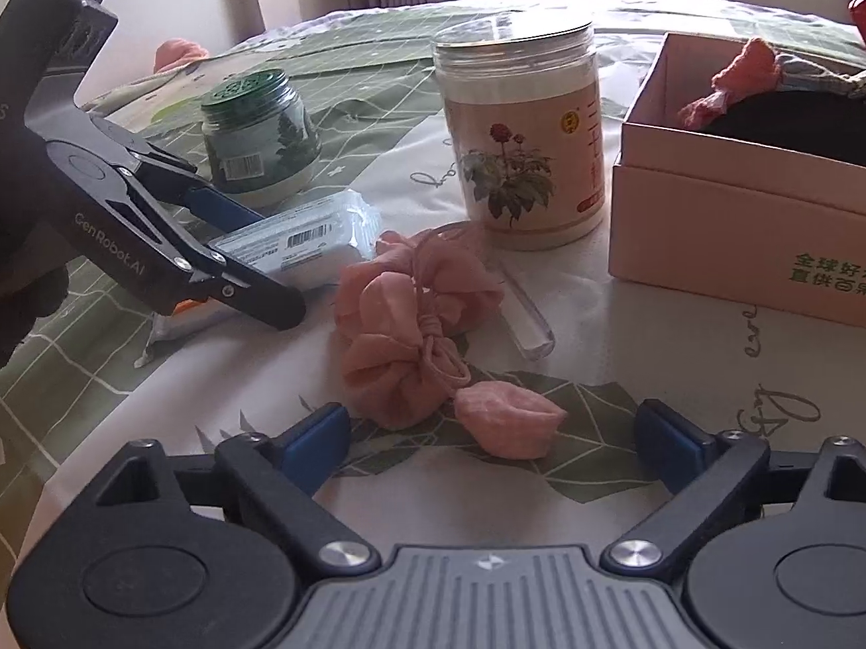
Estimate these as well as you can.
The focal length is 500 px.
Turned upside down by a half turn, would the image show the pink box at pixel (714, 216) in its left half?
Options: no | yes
yes
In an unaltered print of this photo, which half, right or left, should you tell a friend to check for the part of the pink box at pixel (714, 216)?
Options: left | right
right
